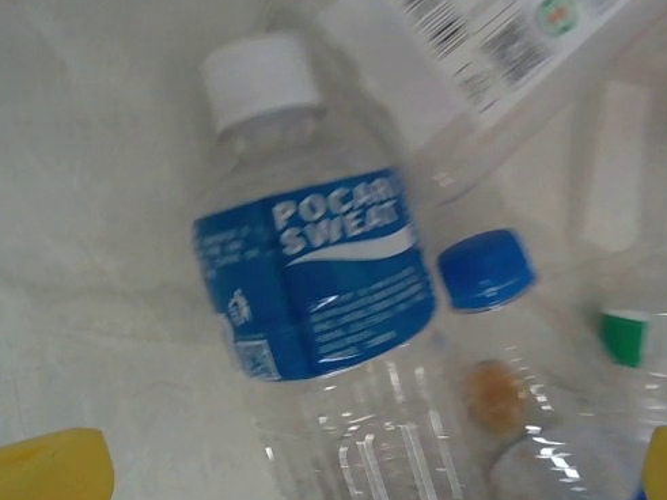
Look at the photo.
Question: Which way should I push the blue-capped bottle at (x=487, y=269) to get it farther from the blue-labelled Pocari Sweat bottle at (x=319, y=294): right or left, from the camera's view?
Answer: Right.

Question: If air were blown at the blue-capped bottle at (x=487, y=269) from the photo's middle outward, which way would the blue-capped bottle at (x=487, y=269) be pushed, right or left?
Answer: Right.

